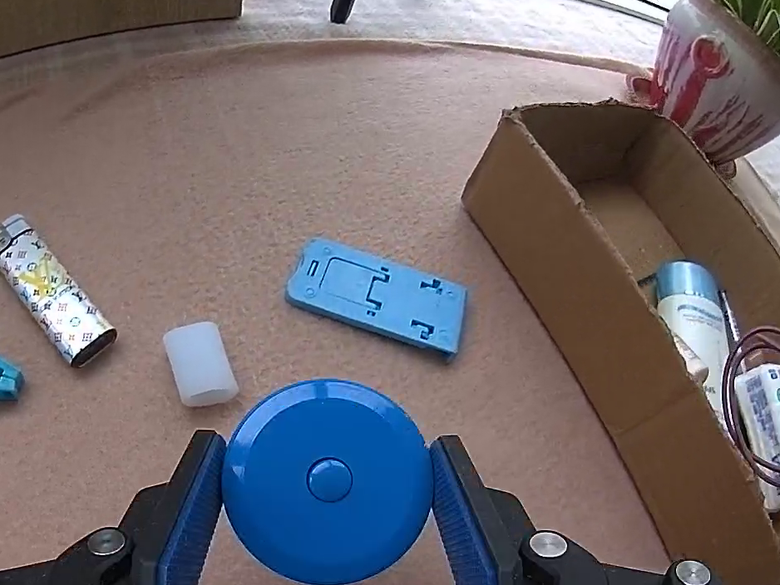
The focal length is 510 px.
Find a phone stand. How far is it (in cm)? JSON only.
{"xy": [376, 297], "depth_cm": 21.0}
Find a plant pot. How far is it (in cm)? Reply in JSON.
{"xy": [723, 75], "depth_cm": 28.6}
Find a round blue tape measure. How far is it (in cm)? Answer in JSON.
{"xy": [324, 532], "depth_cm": 10.3}
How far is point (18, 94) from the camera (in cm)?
24.9
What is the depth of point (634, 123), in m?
0.271
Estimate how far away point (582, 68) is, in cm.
41.1
